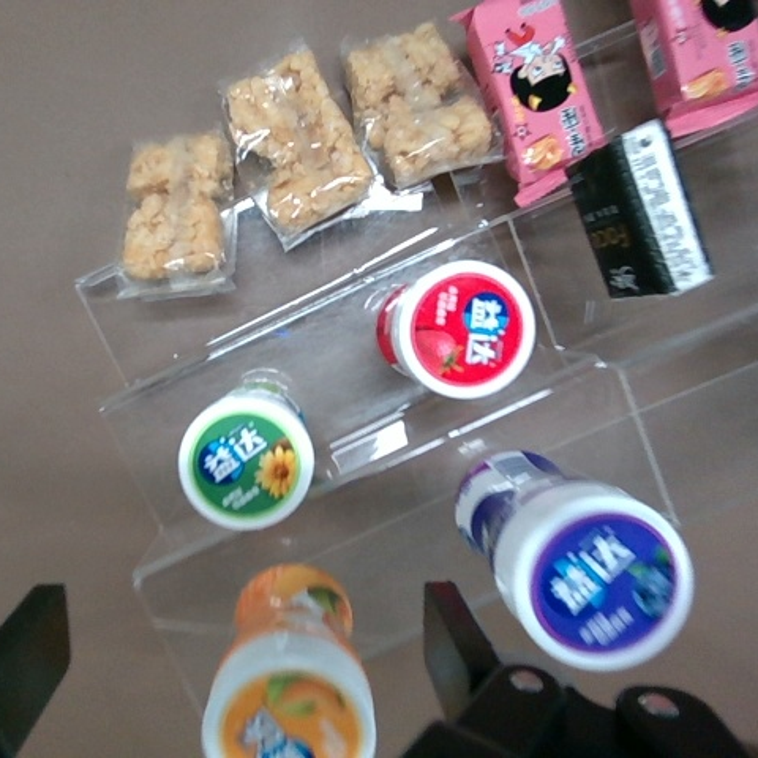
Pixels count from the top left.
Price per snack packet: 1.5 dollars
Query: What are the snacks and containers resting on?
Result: They are on a clear plastic stand with stepped tiers, set over a brownish surface.
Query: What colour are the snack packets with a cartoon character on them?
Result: The packets with the cartoon character are pink.
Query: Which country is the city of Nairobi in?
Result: Kenya
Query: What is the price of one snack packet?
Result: 1.5 dollars
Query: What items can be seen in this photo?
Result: There are four round-lidded containers, three clear-wrapped crunchy snacks, two pink packets, a small dark box and a clear tiered stand.
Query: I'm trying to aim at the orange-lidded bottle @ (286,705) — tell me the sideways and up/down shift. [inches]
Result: right by 0.3 inches, then down by 2.1 inches
